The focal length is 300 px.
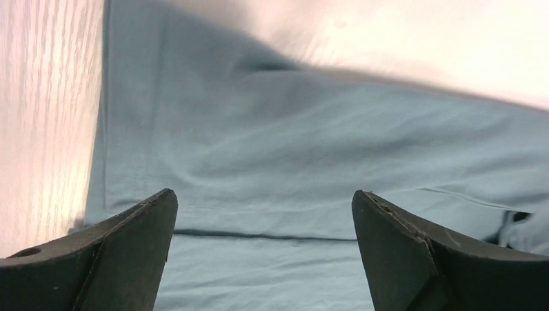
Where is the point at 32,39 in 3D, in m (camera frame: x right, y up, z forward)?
(-0.111, 0.053, 0.135)

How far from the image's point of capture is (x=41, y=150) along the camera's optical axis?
0.164 m

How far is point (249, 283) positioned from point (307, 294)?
72 mm

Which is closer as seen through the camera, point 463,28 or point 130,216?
point 130,216

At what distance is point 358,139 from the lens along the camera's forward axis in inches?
8.29

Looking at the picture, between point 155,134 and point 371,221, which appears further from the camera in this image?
point 155,134

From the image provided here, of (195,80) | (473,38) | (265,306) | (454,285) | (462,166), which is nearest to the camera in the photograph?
(454,285)

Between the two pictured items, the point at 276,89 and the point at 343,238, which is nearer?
the point at 276,89

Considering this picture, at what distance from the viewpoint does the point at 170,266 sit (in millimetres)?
240

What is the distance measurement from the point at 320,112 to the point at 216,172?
0.258ft

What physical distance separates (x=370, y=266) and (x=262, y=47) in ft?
0.394

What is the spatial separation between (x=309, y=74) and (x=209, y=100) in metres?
0.060

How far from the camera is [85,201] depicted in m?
0.189

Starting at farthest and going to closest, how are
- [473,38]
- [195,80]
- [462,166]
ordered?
[462,166] > [473,38] > [195,80]

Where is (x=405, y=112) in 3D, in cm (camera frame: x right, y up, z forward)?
(9.1, 3.0, 20.7)

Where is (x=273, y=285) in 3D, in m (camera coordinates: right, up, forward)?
(-0.001, -0.127, 0.289)

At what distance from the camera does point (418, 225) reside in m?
0.095

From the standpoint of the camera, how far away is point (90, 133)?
165 millimetres

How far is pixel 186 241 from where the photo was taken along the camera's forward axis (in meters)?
0.229

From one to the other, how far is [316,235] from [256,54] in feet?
0.545

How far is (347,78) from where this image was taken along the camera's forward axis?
0.598ft

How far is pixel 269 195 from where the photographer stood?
0.726 ft

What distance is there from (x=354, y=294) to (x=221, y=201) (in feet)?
0.714
